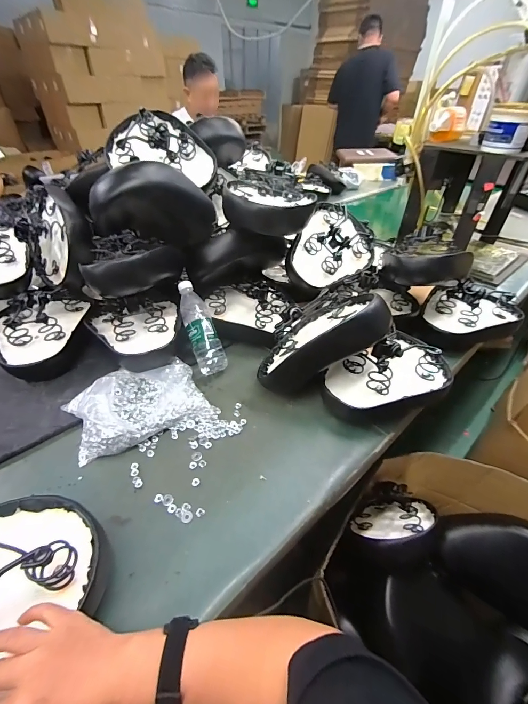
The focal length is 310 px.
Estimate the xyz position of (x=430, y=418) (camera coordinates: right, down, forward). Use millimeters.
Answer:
(887, 357, 1652)

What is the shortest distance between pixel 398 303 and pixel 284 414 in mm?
444

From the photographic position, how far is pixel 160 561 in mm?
434

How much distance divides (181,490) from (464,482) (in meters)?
0.718

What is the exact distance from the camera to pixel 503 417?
849mm

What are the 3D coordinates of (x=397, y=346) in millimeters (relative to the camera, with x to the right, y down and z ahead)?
(250, -11, 581)

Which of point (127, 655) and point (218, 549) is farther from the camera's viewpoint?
point (218, 549)

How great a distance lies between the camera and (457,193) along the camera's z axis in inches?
50.15

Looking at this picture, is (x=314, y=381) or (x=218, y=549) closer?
(x=218, y=549)

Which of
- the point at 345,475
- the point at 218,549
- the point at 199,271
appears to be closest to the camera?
the point at 218,549

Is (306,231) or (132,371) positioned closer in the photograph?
(132,371)

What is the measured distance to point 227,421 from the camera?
610 mm

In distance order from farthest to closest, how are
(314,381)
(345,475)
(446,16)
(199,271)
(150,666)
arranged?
(446,16) > (199,271) > (314,381) > (345,475) > (150,666)

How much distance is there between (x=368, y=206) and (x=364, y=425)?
98.79 inches

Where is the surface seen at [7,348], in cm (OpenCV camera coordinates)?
(-55.3, -0.7, 66.6)

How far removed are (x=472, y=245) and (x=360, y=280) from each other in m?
0.773

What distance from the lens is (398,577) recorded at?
26.42 inches

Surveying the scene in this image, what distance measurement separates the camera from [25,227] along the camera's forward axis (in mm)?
708

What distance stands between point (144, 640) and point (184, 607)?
0.106 meters

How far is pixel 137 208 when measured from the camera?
67.4cm

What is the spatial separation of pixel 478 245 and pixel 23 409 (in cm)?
155.8

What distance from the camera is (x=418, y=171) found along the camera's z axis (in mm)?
1059

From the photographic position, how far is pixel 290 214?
68.7 cm
